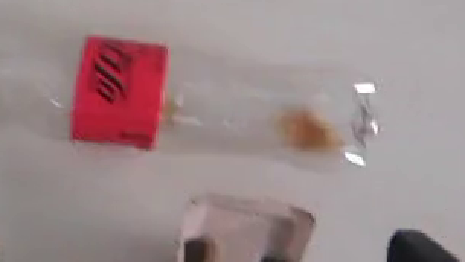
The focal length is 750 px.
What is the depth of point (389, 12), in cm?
48.2
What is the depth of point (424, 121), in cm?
46.3
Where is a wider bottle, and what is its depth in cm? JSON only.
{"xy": [112, 89], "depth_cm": 38.7}
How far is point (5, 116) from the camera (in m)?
0.44
